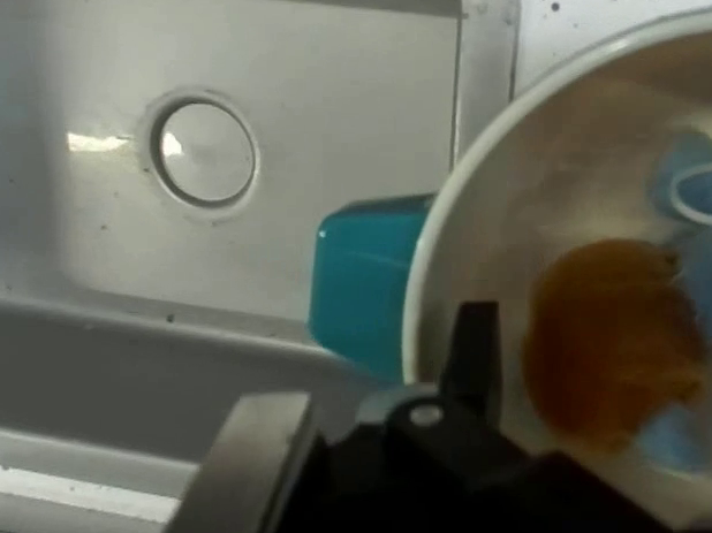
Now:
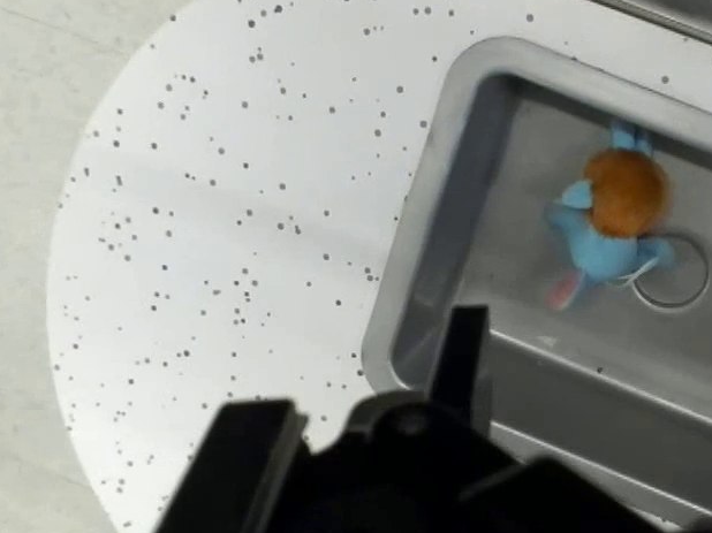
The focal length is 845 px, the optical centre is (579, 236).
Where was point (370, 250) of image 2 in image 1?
out of view
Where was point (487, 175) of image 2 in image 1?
out of view
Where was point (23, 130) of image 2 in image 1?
out of view
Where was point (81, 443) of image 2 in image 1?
out of view
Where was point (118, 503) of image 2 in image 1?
out of view
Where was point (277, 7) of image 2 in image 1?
out of view
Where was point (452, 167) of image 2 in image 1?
out of view
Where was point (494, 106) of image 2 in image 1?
out of view
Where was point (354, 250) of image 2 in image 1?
out of view
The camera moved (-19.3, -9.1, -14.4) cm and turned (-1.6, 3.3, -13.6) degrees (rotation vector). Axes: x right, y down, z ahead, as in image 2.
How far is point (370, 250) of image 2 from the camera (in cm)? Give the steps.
Same point in image 1: out of view, so can't triangulate
Depth by eye ≈ 39.5 cm
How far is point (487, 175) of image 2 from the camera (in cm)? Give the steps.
Same point in image 1: out of view, so can't triangulate
Depth by eye ≈ 43.5 cm
